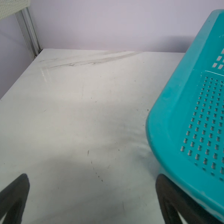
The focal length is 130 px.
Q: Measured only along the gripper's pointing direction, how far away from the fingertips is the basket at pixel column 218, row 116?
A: 0.116 m.
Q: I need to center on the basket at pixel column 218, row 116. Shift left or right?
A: Right.
